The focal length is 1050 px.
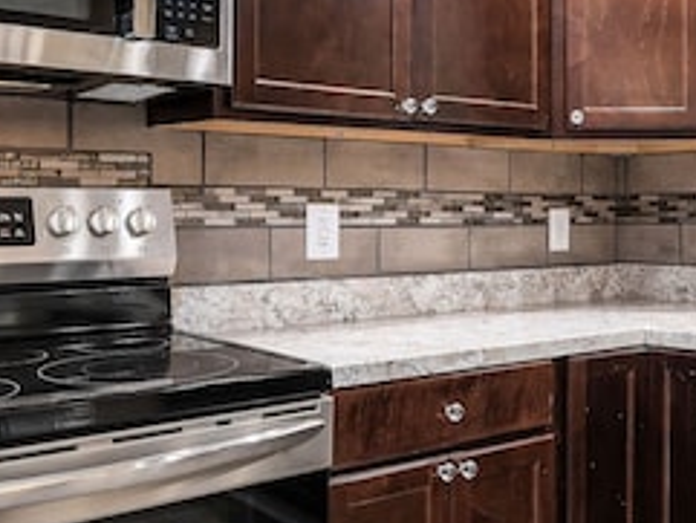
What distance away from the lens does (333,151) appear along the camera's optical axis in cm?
255

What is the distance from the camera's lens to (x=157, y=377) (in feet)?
5.65

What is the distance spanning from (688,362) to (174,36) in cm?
122

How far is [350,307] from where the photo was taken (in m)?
2.54

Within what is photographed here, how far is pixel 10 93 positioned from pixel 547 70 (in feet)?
3.84

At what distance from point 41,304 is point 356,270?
741 mm

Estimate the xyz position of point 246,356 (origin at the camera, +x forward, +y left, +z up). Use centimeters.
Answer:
(193, 17, -16)

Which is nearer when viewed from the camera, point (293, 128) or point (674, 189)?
point (293, 128)

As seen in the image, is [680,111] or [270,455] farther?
[680,111]

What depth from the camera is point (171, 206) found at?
2290 mm

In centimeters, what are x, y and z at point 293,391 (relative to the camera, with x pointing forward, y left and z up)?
(177, 8, -21)

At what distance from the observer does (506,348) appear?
2.06m

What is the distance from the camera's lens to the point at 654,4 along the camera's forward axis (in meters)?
2.50

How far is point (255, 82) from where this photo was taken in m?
2.09

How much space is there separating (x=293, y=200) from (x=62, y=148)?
1.69 feet

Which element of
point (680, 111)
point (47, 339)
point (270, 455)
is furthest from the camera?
point (680, 111)

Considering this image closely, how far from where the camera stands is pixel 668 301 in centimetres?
290

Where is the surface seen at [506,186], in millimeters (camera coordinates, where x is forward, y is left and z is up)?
(2866, -434, 205)

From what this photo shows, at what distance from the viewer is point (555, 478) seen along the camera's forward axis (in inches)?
85.1

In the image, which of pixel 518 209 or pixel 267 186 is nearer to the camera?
pixel 267 186

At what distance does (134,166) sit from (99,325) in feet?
1.10

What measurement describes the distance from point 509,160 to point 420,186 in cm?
32

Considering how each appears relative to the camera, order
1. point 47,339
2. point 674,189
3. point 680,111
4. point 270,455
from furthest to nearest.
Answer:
point 674,189
point 680,111
point 47,339
point 270,455
